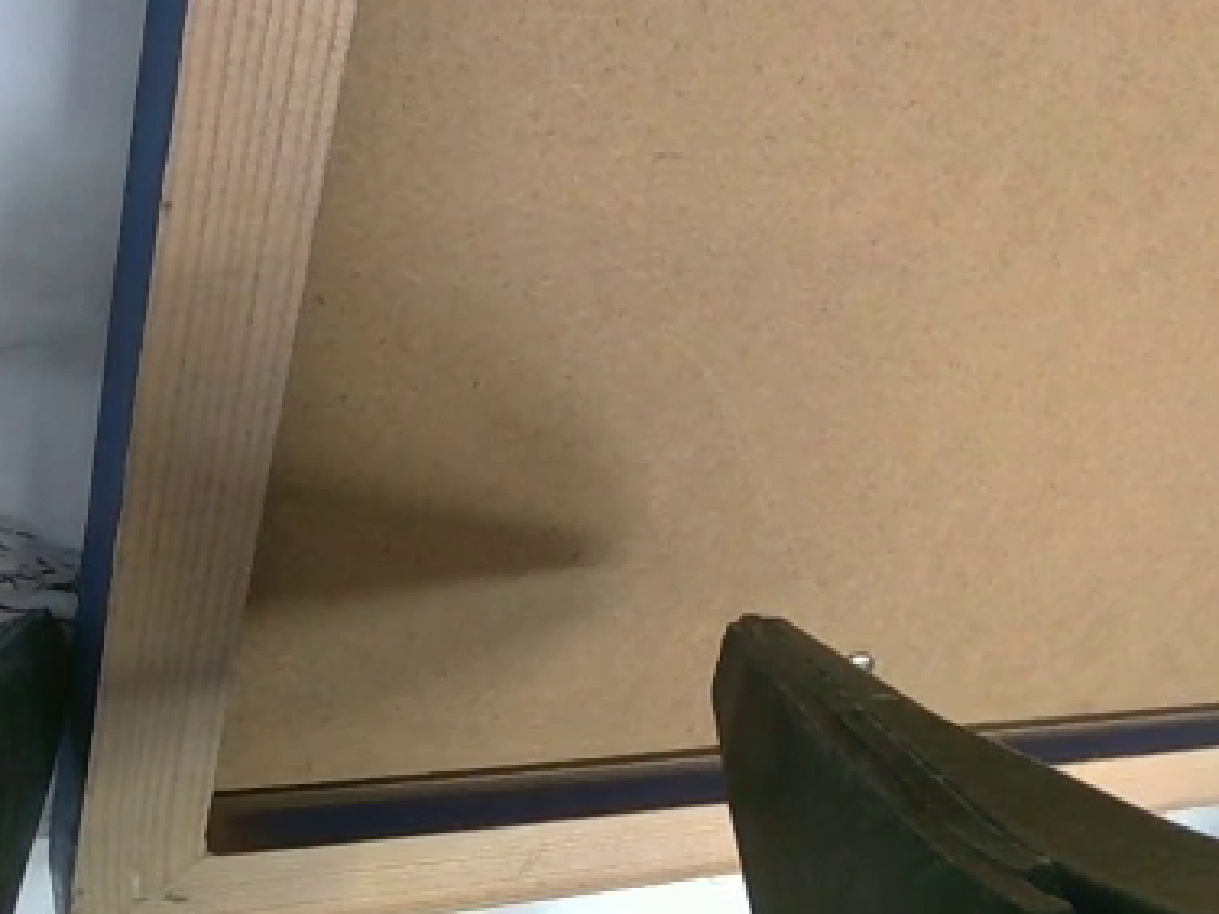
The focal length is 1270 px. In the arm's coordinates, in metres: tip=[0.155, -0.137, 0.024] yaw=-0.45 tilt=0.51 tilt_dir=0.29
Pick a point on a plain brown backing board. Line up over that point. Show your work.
Plain brown backing board: at (899, 215)
Where the gripper would land: (361, 593)
Gap right in the picture ≈ 0.074 m
Gap up in the picture ≈ 0.039 m
Picture right, in the arm's axes = (cos(yaw), sin(yaw)) = (cos(-0.45), sin(-0.45)) = (0.900, -0.435)
Picture up, in the arm's axes = (-sin(yaw), cos(yaw)) = (0.435, 0.900)
Move = gap right × picture right + gap up × picture up = 0.074 × (0.900, -0.435) + 0.039 × (0.435, 0.900) = (0.084, 0.003) m
Target = tip + move = (0.155, -0.137) + (0.084, 0.003) = (0.239, -0.134) m
Distance to move = √(0.084² + 0.003²) = 0.084 m
Lined up to begin with (within 0.02 m)? 0.084 ≥ 0.02, so no
